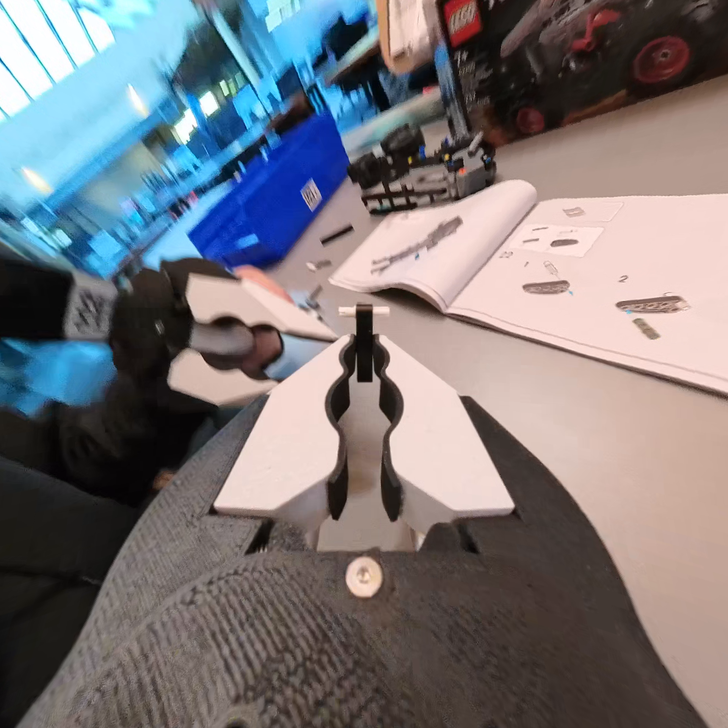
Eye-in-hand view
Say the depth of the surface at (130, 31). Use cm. 429.5 cm
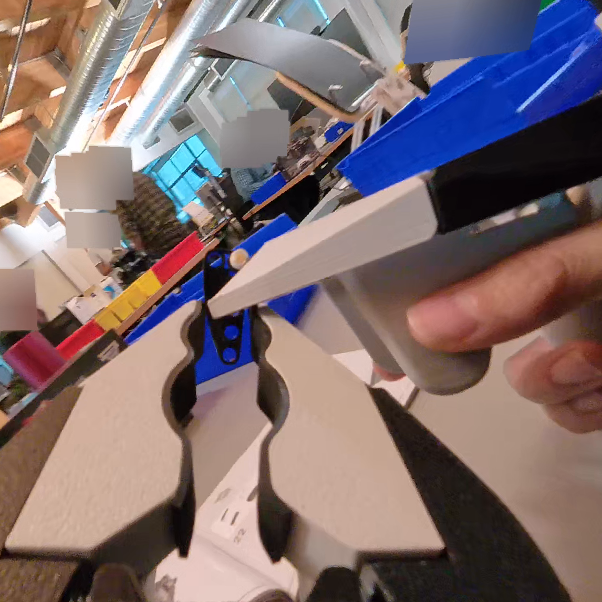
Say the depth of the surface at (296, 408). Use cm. 9.0 cm
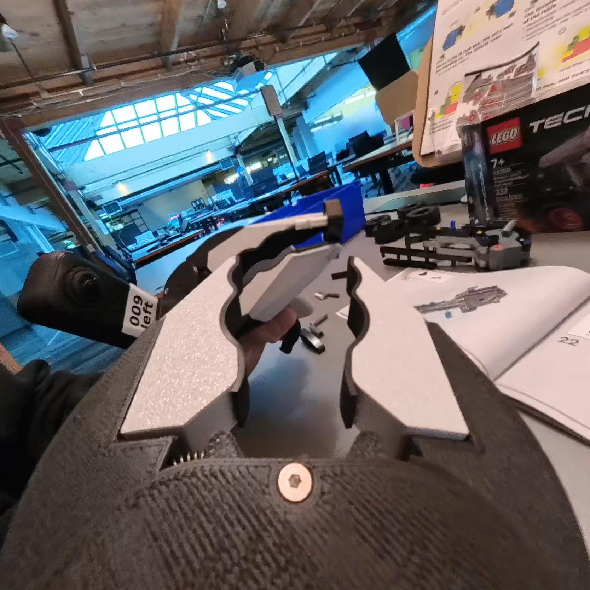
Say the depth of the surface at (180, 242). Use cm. 299.1 cm
